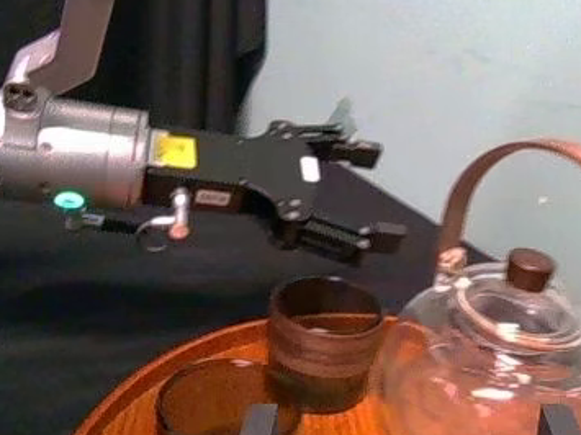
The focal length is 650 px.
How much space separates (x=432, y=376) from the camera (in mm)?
337

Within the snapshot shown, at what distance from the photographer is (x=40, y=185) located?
1.196ft

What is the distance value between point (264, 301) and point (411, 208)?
0.291 metres

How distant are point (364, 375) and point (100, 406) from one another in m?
0.148

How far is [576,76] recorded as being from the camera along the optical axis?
0.541 metres

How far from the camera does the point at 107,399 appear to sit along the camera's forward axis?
37.1 centimetres

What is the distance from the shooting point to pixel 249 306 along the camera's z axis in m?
0.510

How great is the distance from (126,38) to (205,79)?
0.133 meters

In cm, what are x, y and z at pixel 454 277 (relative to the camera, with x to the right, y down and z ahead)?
(9.7, 3.5, 37.2)

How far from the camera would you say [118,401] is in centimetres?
37.5

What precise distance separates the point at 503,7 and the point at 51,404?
514mm

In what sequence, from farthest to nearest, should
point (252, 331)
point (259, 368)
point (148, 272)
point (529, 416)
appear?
point (148, 272)
point (252, 331)
point (259, 368)
point (529, 416)

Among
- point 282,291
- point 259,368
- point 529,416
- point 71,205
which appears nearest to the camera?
point 529,416

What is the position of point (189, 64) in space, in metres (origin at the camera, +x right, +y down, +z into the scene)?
(-0.155, -0.240, 1.052)

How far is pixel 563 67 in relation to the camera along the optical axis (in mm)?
553

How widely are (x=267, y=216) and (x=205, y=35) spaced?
0.727 m

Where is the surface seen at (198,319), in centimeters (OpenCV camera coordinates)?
(-6.6, 7.5, 48.6)

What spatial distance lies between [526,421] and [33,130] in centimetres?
29.2

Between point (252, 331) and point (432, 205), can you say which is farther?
point (432, 205)

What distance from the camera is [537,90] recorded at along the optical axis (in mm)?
583

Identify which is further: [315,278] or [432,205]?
[432,205]

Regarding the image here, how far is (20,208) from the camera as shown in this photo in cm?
63.8

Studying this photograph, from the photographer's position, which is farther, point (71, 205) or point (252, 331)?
point (252, 331)
